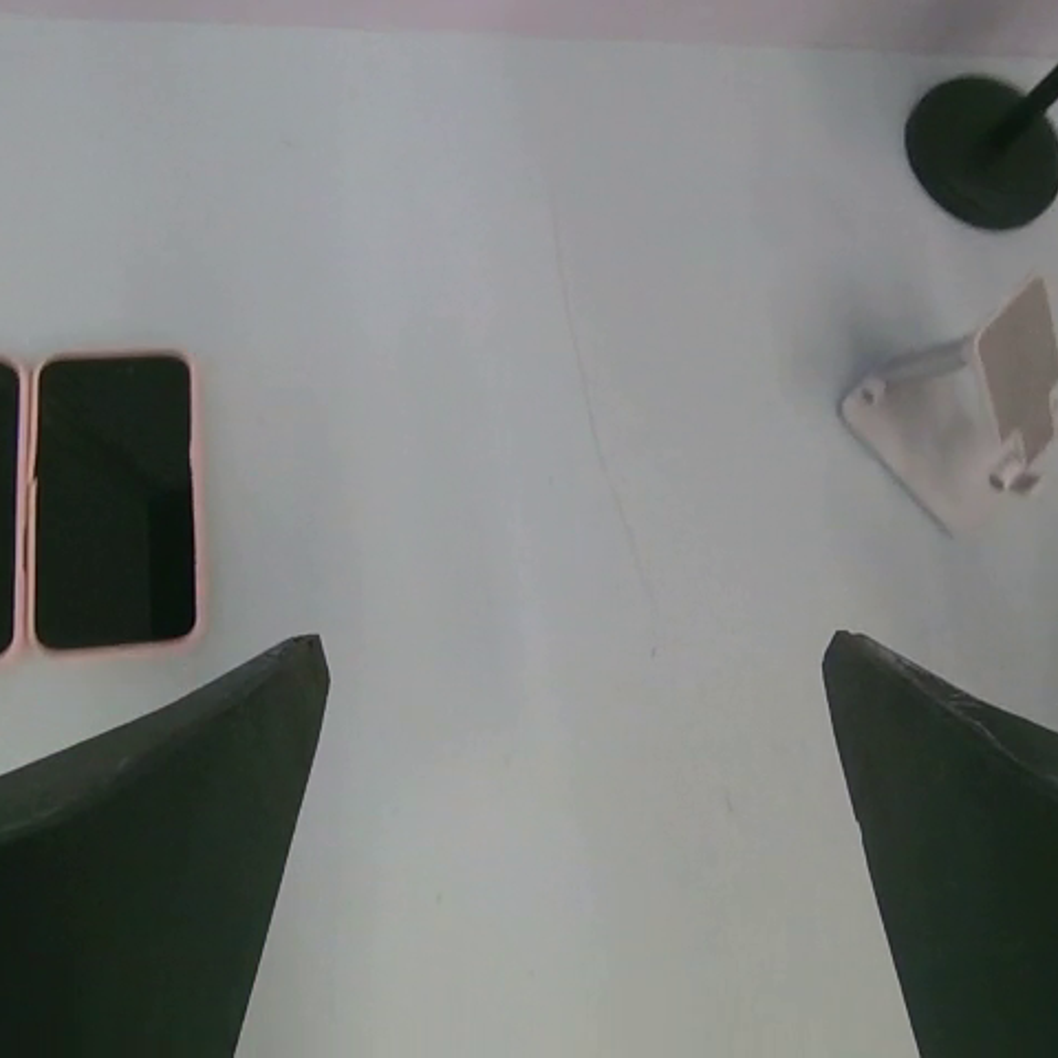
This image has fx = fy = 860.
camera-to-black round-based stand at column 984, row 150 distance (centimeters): 56.6
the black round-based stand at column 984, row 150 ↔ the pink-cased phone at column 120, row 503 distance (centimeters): 56.5
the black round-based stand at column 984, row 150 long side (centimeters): 10.9
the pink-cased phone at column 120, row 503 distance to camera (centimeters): 40.7
